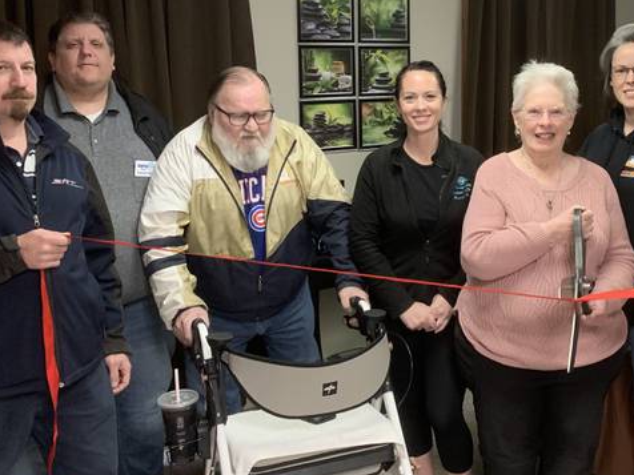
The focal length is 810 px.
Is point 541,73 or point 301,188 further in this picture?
point 301,188

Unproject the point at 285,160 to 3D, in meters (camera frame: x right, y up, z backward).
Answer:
(-0.10, 0.24, -2.55)

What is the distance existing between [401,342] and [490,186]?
2.09 ft

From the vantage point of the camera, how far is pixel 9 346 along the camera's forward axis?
2.04 metres

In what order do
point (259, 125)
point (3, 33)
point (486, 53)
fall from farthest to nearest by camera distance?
point (486, 53) > point (259, 125) > point (3, 33)

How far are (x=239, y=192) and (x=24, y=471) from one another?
3.63 feet

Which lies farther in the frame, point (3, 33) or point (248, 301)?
point (248, 301)

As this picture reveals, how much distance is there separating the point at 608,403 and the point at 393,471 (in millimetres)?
935

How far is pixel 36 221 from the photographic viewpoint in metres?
2.07

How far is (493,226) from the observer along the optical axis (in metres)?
2.14

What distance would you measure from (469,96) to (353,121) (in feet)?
2.37

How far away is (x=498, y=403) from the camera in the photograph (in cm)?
225

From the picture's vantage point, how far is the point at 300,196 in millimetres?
2579

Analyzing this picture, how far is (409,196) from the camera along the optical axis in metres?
2.46

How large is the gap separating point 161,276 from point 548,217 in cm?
111

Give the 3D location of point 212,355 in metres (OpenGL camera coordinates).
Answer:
(-0.27, -0.31, -2.17)

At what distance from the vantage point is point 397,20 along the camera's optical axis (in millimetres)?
4370

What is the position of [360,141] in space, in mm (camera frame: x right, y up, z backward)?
(235, 520, -4381)

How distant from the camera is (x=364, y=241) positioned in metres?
2.52

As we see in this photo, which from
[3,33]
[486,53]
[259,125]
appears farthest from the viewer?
[486,53]

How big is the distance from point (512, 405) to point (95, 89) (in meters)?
1.61

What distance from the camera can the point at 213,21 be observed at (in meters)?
3.78
